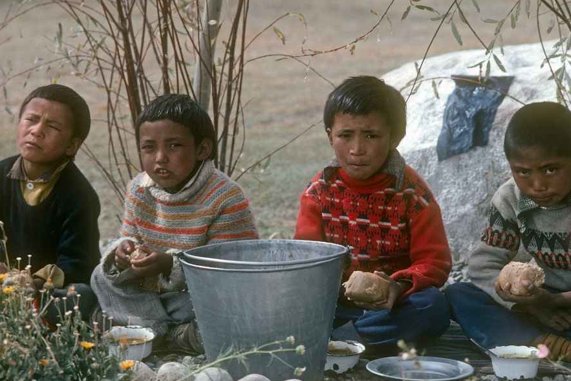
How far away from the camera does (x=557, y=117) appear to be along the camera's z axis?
6.03m

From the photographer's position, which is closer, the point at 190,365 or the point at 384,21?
the point at 190,365

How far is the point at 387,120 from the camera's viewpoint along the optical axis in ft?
20.3

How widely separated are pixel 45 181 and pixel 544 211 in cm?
191

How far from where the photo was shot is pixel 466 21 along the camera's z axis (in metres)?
6.15

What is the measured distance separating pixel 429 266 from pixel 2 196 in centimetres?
183

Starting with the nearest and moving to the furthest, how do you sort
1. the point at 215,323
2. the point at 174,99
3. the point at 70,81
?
the point at 215,323 → the point at 174,99 → the point at 70,81

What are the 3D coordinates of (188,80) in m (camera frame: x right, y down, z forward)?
(-0.40, -0.45, 7.29)

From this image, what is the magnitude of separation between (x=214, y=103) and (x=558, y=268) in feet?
5.86

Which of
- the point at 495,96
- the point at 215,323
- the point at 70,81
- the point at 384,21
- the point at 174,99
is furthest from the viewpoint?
the point at 384,21

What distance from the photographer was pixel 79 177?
6.91 metres

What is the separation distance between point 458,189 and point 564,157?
9.98ft

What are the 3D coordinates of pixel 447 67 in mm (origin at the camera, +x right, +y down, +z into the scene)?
(889, -673, 9755)

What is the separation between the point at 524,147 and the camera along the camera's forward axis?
592 cm

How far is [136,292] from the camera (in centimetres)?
647

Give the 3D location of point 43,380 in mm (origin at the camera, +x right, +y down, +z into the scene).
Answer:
(-552, 432, 4056)

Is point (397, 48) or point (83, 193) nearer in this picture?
point (83, 193)

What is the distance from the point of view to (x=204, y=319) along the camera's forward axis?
545 cm

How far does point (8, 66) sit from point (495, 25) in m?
6.42

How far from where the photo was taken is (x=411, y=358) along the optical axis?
576cm

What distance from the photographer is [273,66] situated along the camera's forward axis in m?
25.1

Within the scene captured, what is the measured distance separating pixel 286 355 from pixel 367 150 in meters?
1.01

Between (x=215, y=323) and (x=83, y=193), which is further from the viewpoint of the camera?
(x=83, y=193)
